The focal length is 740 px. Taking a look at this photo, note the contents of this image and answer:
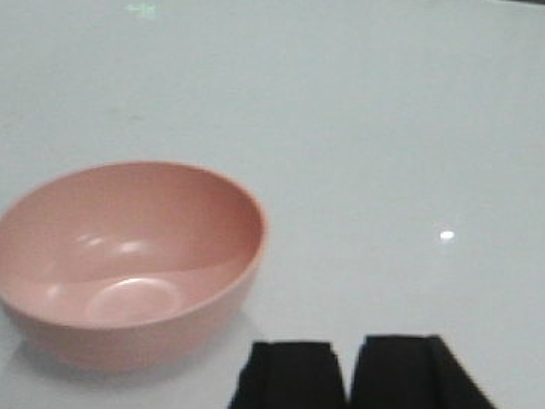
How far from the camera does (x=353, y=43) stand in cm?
74.5

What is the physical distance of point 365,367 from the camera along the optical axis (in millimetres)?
101

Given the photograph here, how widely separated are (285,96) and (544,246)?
10.38 inches

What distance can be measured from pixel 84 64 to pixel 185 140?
0.16 meters

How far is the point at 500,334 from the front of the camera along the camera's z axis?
412 millimetres

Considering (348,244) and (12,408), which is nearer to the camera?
(12,408)

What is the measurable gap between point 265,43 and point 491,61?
0.22m

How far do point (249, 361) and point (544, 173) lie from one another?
49.7 centimetres

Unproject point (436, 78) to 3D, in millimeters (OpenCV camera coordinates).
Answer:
(153, -118, 686)

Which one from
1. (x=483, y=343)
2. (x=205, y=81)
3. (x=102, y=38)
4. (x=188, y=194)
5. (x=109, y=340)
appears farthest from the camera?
(x=102, y=38)

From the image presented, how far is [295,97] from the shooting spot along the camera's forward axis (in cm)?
64.2

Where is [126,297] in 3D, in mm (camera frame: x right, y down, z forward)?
(-79, 50, 413)

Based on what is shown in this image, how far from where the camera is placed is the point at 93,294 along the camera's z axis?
41.2cm

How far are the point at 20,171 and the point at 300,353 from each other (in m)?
0.46

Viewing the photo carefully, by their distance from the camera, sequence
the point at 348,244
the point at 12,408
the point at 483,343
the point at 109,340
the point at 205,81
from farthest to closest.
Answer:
the point at 205,81 → the point at 348,244 → the point at 483,343 → the point at 12,408 → the point at 109,340

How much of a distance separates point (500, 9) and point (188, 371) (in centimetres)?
63.4

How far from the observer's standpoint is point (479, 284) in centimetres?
44.7

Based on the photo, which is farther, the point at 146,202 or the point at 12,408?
the point at 146,202

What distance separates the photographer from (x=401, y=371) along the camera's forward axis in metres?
0.10

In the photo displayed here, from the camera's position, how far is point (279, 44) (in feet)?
2.40

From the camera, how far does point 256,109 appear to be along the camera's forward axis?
24.43 inches

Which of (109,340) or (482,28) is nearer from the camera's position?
(109,340)

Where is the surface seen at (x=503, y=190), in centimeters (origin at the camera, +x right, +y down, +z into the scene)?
(16.8, -1.0, 53.3)
